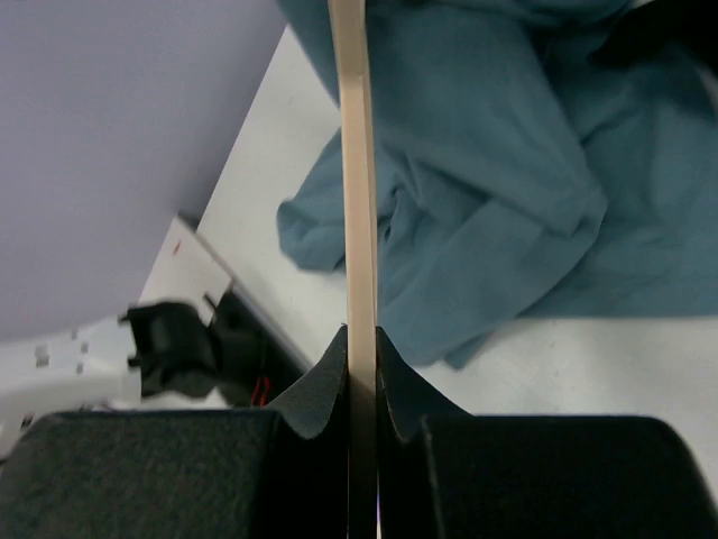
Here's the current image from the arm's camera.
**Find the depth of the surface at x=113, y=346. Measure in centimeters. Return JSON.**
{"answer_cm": 37.9}

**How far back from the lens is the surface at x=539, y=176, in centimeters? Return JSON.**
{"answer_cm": 26.9}

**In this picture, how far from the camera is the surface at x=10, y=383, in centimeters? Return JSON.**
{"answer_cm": 33.3}

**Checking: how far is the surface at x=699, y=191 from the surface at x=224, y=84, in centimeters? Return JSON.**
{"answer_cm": 58.1}

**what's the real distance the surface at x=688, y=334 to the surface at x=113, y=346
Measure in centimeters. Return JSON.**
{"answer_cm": 43.3}

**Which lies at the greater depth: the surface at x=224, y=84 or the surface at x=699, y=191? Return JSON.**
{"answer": "surface at x=224, y=84"}

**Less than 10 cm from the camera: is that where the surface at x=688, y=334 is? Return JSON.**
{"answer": false}

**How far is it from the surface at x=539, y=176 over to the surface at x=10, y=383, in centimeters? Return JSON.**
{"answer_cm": 40.8}

